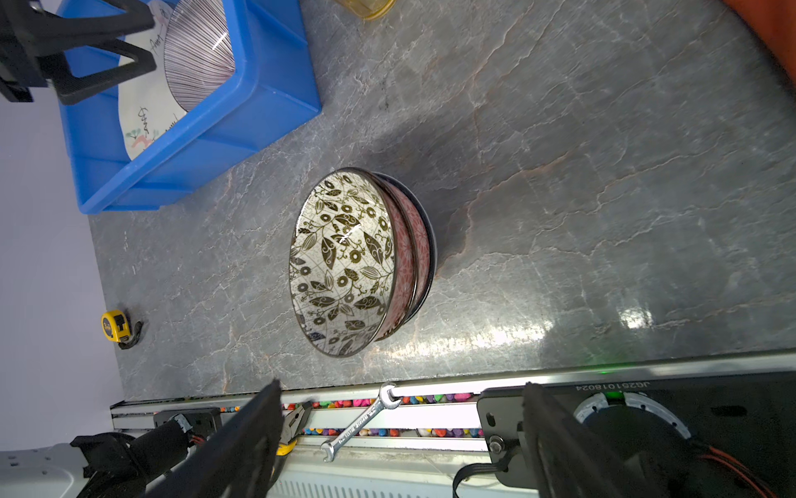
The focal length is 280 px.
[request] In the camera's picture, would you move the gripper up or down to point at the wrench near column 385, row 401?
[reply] down
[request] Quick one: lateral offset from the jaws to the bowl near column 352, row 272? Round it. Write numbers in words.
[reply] four centimetres to the left
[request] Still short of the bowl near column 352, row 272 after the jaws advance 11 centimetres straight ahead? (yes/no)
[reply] yes
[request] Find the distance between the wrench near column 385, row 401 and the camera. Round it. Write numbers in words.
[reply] twenty-eight centimetres
